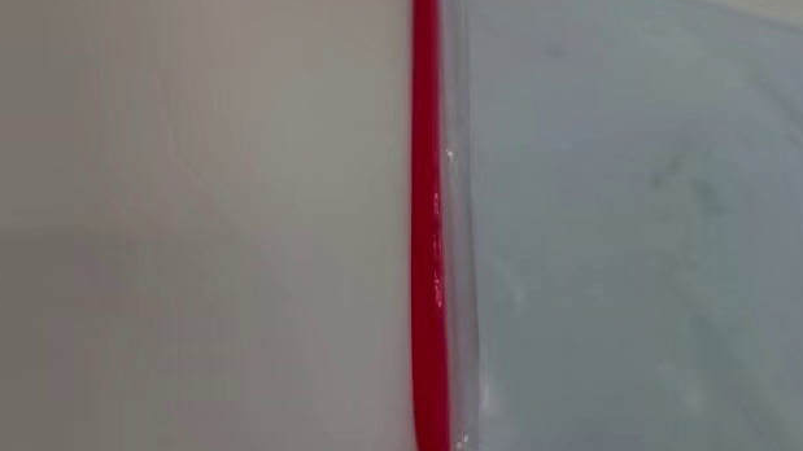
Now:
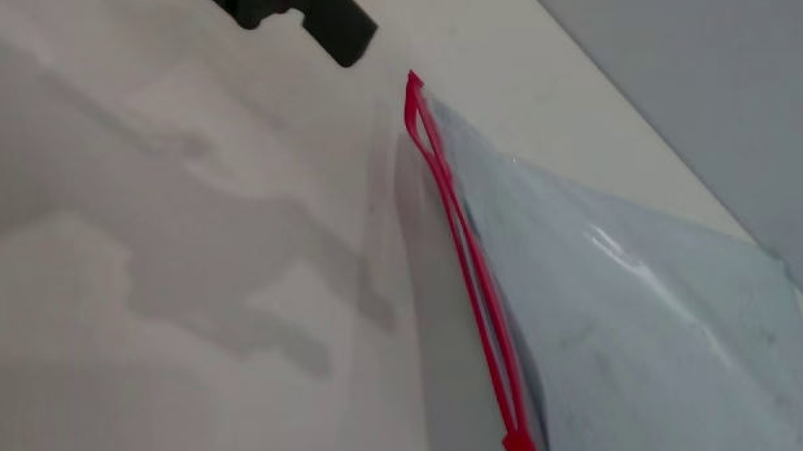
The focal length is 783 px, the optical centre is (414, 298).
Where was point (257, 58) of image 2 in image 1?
out of view
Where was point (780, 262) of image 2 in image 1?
out of view
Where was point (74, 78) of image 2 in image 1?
out of view
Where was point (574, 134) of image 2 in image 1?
out of view
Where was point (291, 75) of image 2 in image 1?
out of view
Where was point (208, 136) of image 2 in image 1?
out of view
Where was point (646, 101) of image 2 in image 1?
out of view
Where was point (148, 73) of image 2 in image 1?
out of view
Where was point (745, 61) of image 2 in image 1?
out of view
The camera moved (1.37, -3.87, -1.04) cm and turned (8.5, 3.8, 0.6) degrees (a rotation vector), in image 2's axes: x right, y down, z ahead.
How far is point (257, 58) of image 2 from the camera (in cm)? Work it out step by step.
Same point in image 1: out of view, so can't triangulate
Depth ≈ 36.6 cm
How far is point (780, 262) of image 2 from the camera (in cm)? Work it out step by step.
Same point in image 1: out of view, so can't triangulate
Depth ≈ 46.1 cm
